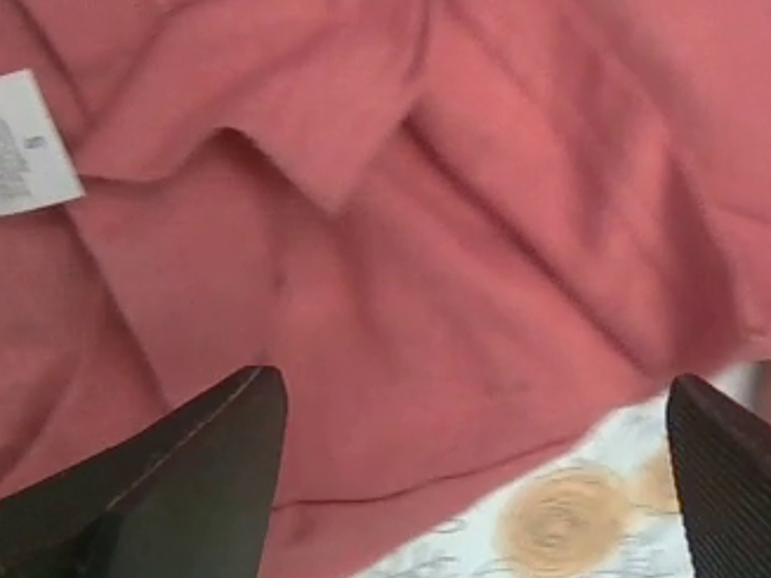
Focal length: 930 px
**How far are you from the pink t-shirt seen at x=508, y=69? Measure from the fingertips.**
3.3 inches

